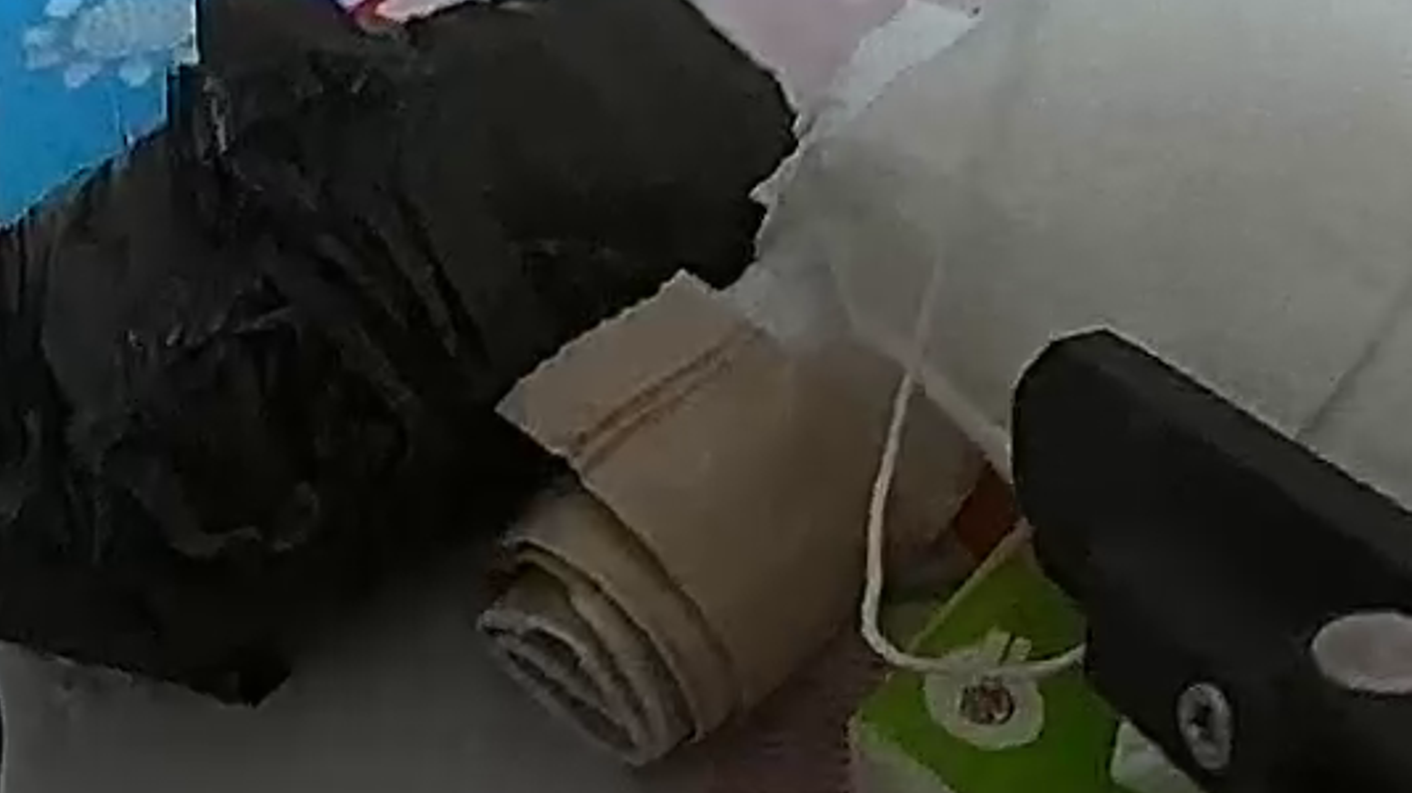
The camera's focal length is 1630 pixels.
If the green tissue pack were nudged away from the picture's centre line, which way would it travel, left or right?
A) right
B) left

A) right

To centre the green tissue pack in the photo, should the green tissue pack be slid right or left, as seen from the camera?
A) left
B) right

A) left

